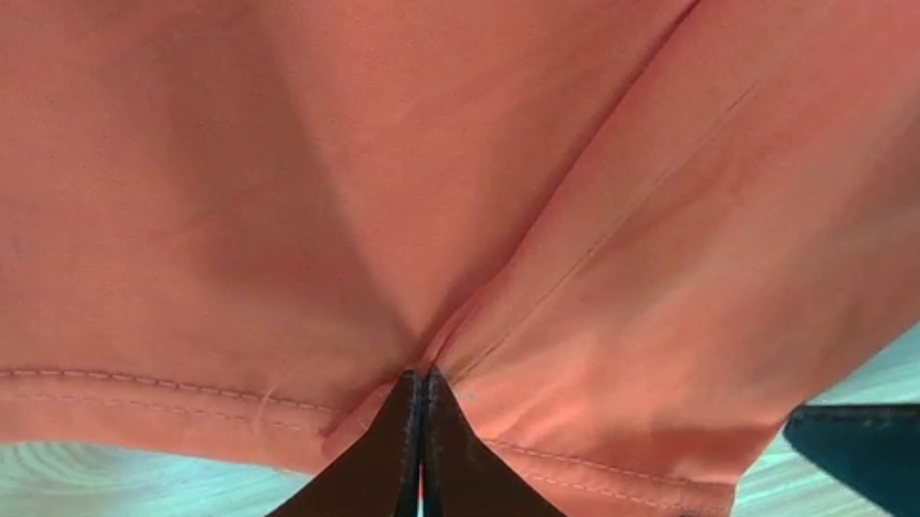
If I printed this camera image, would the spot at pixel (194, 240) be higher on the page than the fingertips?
yes
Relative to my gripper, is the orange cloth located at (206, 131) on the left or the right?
left
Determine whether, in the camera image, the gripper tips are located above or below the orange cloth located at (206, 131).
below
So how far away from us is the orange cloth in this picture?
roughly 10.7 centimetres
